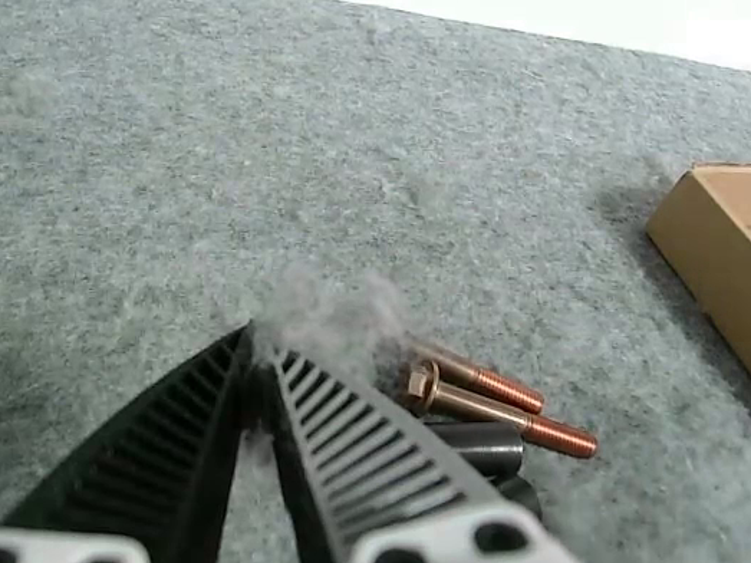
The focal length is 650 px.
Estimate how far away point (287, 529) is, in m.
0.19
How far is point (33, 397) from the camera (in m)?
0.20
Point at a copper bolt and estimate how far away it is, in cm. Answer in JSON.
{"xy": [425, 392], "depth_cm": 21.6}
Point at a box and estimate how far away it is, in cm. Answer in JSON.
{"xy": [702, 227], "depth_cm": 29.2}
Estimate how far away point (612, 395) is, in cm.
24.8
